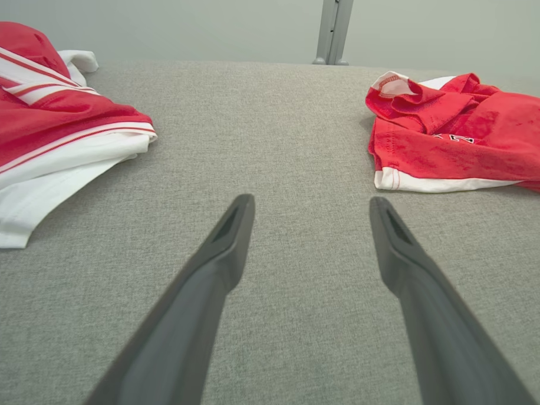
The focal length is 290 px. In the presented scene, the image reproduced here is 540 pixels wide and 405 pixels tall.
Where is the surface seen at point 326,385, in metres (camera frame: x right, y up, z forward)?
(0.033, -0.106, 0.167)

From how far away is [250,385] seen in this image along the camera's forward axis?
0.166m

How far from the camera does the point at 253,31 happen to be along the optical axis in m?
0.717

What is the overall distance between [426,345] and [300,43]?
0.830m

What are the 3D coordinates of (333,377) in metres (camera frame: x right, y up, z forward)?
(0.038, -0.103, 0.169)

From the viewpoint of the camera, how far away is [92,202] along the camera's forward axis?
0.756 feet

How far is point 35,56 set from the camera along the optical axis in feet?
0.846

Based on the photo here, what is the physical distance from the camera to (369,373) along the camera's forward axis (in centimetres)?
17.0

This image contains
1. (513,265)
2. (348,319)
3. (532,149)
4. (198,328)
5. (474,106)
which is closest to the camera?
(198,328)

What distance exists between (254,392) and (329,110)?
280 millimetres

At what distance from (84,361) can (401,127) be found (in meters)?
0.296

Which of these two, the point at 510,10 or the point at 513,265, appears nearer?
the point at 513,265

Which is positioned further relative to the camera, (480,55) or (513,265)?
(480,55)

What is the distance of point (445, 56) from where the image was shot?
787 millimetres

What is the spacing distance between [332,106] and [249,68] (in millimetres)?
153

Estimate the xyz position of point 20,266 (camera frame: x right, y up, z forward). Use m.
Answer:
(-0.160, -0.041, 0.198)

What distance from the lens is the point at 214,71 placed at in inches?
15.49

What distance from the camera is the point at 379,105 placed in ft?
0.953

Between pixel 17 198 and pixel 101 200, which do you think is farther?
pixel 101 200

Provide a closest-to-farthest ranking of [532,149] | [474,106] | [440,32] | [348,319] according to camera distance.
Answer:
[348,319] → [532,149] → [474,106] → [440,32]

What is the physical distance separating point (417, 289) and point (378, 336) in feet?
0.439

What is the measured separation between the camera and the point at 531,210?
0.240 m

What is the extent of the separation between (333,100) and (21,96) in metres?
0.297
